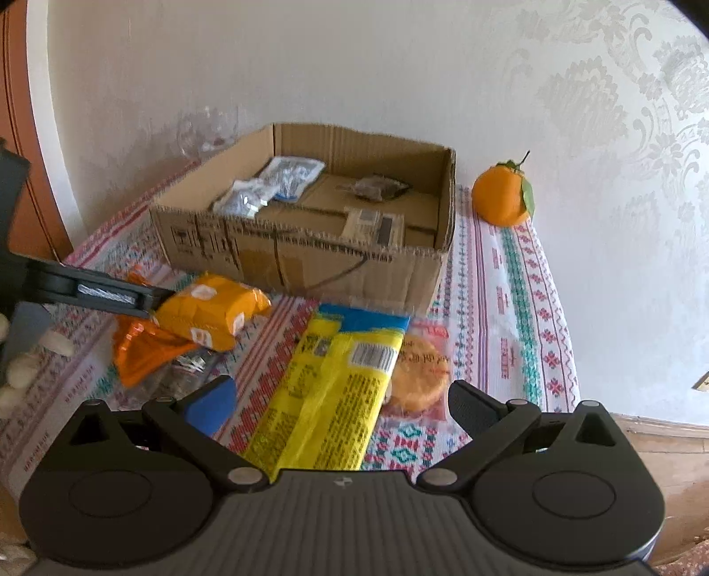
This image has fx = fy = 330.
estimated depth of the orange fruit located at column 503, row 199: 359 millimetres
depth reading for the round golden cake located at column 419, row 370: 204 millimetres
the spot at pixel column 316, row 98 depth beyond the long yellow packet located at column 333, row 398: 243 millimetres
direct distance the round golden cake located at column 419, row 370–the orange fruit located at column 503, row 199: 275 millimetres
estimated depth of the spot at pixel column 597, row 423: 66 millimetres
nearer to lens (the spot at pixel column 114, row 188 / the spot at pixel column 122, row 507): the spot at pixel column 122, row 507
